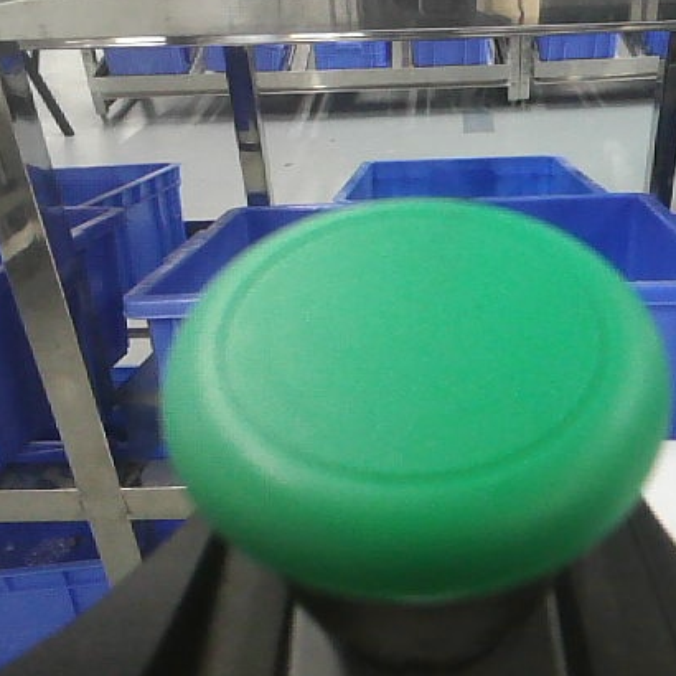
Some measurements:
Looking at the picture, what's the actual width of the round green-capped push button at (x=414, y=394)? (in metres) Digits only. 0.05
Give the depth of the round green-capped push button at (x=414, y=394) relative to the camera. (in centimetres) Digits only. 7
